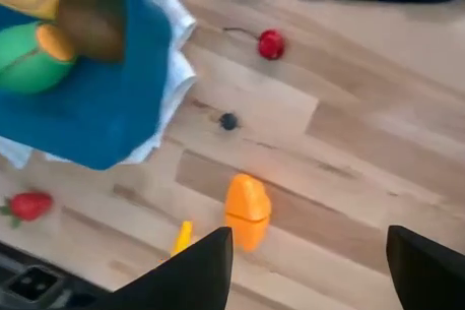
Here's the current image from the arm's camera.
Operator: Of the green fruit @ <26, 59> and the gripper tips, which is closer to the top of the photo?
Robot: the green fruit @ <26, 59>
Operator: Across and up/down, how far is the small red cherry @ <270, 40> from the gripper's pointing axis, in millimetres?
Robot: left by 20 millimetres; up by 70 millimetres
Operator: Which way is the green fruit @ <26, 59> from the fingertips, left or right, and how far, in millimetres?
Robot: left by 202 millimetres
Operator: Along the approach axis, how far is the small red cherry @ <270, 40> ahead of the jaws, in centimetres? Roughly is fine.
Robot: 18 centimetres
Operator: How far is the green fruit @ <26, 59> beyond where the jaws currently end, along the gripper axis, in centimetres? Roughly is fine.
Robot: 16 centimetres
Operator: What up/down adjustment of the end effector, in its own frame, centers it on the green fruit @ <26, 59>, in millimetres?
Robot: up by 57 millimetres
